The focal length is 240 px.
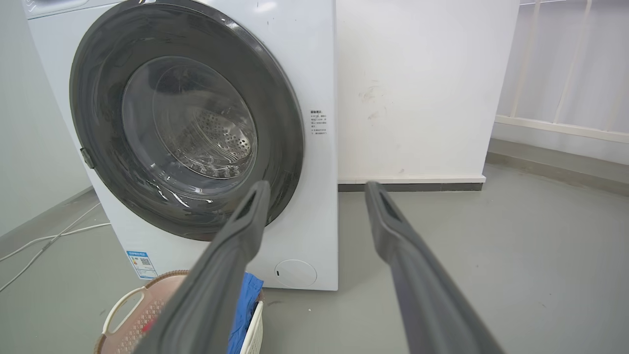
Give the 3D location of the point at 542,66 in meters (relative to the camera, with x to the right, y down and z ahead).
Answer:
(1.202, -0.564, 1.206)

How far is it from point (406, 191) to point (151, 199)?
1.023m

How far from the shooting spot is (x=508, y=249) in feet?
2.600

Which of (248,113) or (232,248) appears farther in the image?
(248,113)

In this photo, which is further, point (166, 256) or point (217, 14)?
point (166, 256)

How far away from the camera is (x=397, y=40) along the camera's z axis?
90.5 cm

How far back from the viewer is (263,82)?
40.7cm

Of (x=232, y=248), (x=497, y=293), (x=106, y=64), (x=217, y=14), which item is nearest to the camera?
(x=232, y=248)

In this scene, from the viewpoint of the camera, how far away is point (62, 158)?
111.4 centimetres

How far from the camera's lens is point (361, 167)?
44.87 inches

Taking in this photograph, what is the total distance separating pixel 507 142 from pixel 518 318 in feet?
4.044

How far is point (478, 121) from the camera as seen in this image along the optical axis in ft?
3.273

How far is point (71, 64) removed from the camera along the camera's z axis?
464 mm

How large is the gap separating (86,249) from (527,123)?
2221 millimetres

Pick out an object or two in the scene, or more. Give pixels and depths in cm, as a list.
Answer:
- railing (565, 128): 121.7 cm

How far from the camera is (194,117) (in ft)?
1.740

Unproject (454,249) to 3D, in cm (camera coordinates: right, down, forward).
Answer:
(48.3, 25.3, 81.4)

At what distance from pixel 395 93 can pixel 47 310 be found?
138.6 centimetres
